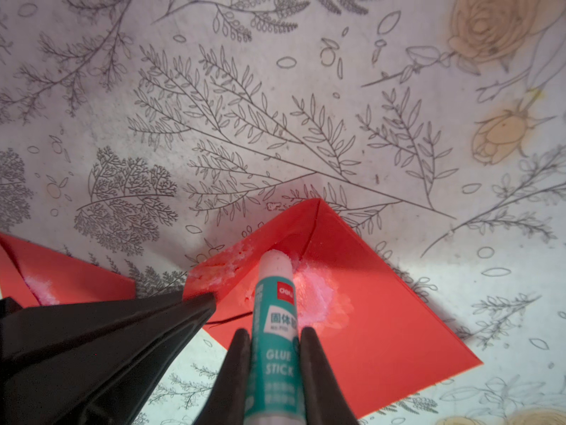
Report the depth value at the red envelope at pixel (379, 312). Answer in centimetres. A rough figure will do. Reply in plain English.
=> It's 12cm away.
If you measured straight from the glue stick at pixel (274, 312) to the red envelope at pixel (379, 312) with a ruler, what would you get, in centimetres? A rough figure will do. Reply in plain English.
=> ~7cm
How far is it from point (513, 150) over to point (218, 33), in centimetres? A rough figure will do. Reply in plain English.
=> Best guess: 12cm.
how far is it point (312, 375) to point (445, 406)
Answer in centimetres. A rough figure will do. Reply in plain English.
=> Just about 15cm.
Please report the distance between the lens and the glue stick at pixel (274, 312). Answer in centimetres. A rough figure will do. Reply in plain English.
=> About 8cm.
